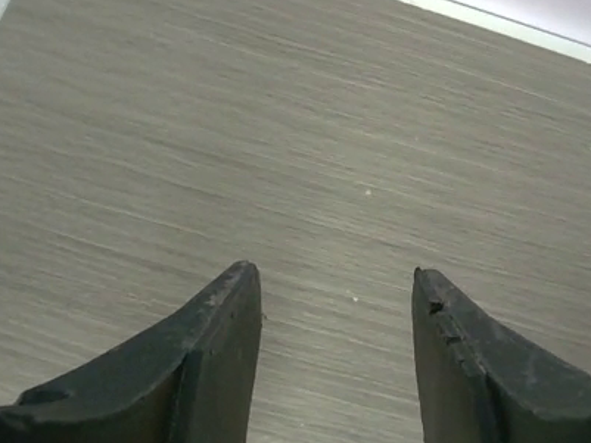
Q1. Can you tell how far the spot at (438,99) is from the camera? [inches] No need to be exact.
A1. 18 inches

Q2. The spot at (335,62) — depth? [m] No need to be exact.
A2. 0.45 metres

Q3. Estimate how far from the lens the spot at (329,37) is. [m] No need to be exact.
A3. 0.46 metres

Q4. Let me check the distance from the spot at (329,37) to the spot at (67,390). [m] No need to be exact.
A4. 0.41 metres

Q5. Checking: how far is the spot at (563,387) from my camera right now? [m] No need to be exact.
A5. 0.08 metres

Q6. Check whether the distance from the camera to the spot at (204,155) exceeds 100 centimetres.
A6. nope

